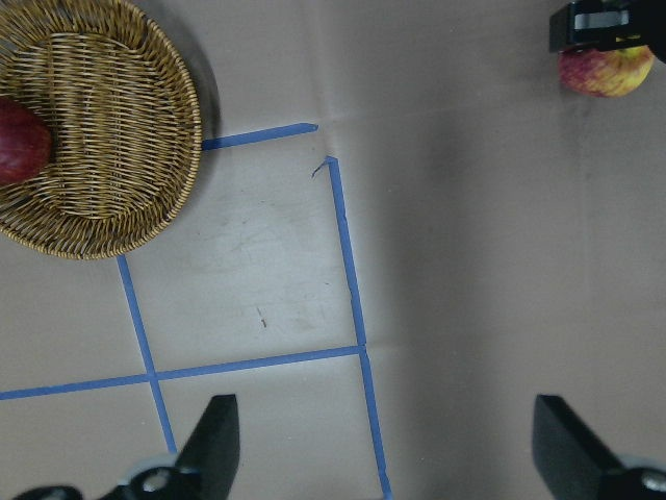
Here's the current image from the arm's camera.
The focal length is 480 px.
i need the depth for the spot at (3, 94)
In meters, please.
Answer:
0.448 m
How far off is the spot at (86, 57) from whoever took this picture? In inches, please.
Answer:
17.5 in
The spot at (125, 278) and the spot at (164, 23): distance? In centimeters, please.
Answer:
25.5 cm
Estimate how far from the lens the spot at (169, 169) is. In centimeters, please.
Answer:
46.4 cm
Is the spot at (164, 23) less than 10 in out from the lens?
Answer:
no
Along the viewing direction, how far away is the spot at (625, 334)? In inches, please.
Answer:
19.6 in
